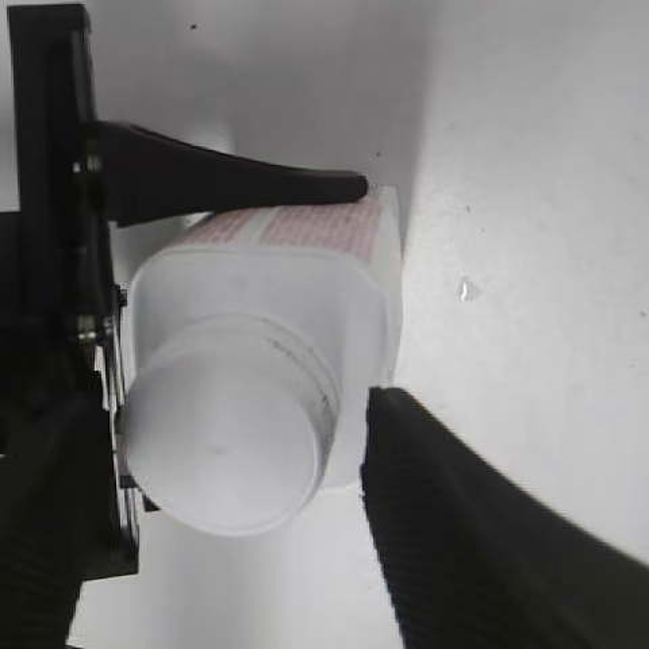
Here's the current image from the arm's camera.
Hey, can you tell me if the cap near (x=226, y=446) is narrower than 5 cm? Answer: yes
For the cap near (x=226, y=446) to reach the bottle, which vertical direction in the image does it need to move? Answer: up
